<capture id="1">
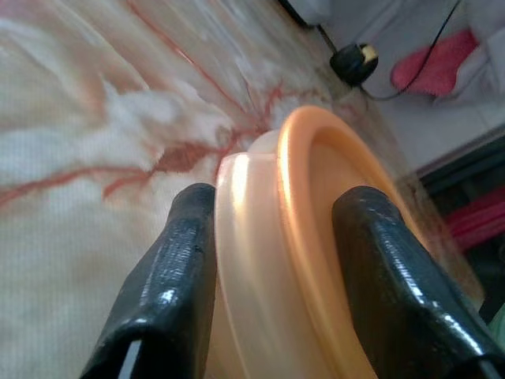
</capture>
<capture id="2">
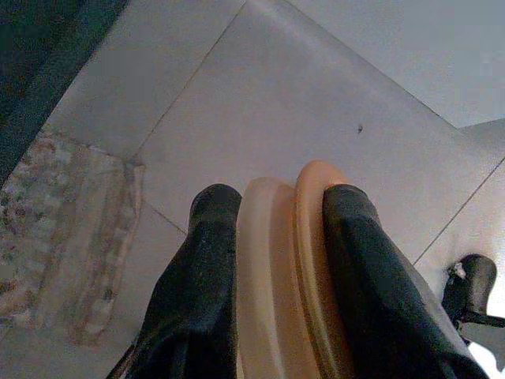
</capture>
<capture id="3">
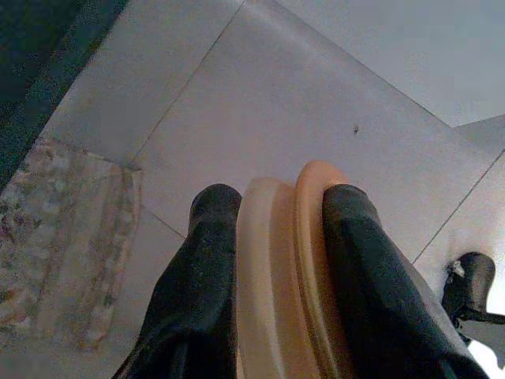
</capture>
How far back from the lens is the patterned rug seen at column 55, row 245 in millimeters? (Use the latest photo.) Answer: About 626 mm
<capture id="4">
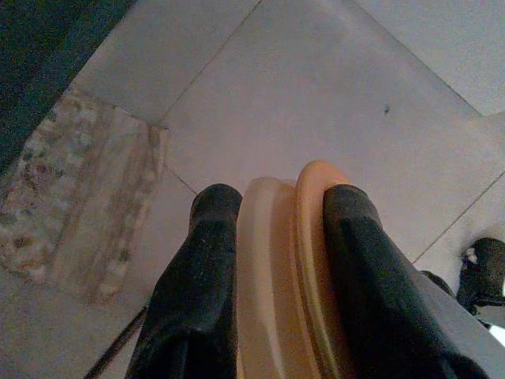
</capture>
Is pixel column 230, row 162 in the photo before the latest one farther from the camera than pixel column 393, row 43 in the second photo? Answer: Yes
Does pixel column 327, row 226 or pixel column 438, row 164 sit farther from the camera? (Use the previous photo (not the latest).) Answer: Pixel column 438, row 164
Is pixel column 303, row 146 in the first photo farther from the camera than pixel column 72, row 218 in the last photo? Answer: No
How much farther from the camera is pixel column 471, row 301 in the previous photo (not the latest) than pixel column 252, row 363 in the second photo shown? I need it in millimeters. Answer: 497 mm
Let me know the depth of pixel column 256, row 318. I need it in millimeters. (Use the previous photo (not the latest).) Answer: About 67 mm
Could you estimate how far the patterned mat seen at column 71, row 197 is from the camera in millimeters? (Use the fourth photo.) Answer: About 631 mm
